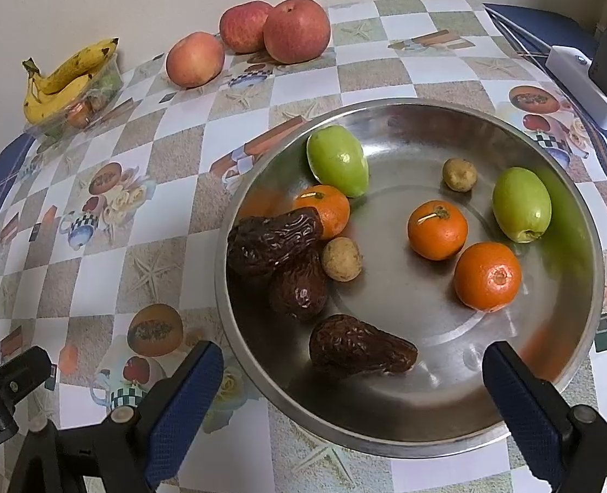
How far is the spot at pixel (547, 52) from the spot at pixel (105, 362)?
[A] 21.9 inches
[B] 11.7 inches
[A] 21.9 inches
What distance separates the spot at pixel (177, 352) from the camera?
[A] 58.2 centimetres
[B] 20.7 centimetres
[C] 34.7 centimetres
[B] 20.7 centimetres
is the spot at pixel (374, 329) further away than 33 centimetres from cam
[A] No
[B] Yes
[A] No
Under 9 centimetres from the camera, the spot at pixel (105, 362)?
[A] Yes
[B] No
[B] No
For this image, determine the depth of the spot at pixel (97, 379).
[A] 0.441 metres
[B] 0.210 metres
[B] 0.210 metres
